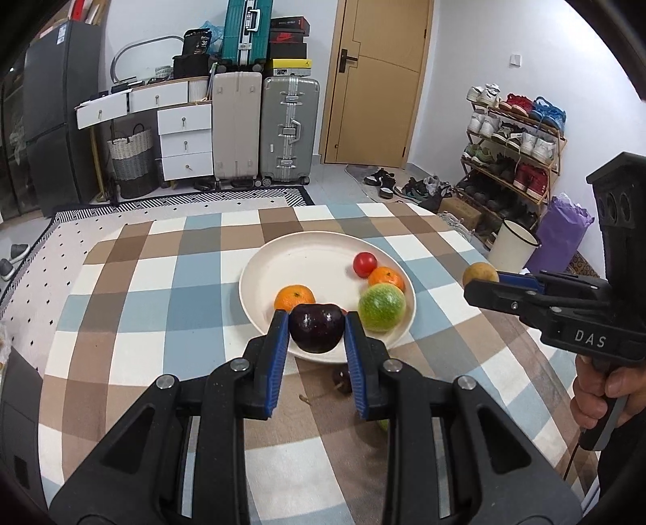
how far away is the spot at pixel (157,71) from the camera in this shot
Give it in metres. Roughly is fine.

about 1.37 metres

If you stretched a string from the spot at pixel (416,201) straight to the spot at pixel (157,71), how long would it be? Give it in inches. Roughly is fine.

about 102 inches

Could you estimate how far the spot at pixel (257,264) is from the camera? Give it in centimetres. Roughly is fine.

about 37 centimetres

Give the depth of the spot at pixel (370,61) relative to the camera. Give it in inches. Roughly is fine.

about 75 inches

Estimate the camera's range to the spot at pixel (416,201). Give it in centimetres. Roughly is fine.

about 200 centimetres

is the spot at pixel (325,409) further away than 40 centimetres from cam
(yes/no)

no

